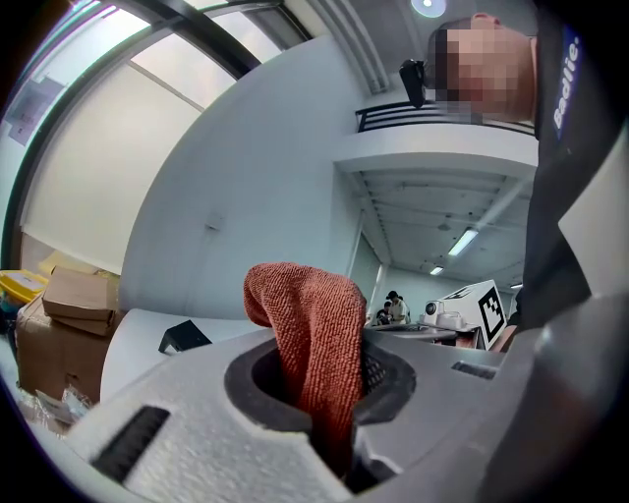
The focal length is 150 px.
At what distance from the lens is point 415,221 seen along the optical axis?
2439 mm

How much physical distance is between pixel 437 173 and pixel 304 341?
6.721ft

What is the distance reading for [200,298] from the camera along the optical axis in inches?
26.42

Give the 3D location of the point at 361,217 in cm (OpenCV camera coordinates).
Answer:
(76.0, -56.0, 237.2)

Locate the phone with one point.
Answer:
(185, 337)

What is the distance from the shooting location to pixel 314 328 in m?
0.071

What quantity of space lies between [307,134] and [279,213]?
2.537 feet

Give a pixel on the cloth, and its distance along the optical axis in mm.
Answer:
[312,335], 71 mm

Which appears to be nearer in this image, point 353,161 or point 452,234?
point 353,161

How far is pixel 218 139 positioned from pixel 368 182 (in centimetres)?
190.6

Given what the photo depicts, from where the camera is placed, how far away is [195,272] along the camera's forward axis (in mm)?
643

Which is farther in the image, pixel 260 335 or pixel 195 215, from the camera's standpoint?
pixel 195 215

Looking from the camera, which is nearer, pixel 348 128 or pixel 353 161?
pixel 353 161

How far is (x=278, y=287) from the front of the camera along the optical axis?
8.1cm

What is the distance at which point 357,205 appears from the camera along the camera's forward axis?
7.198 ft

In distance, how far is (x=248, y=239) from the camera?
87.6 centimetres

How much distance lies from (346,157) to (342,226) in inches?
32.76

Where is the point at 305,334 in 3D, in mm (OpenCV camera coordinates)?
(-6, 45, 73)

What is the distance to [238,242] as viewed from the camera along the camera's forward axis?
2.705 ft
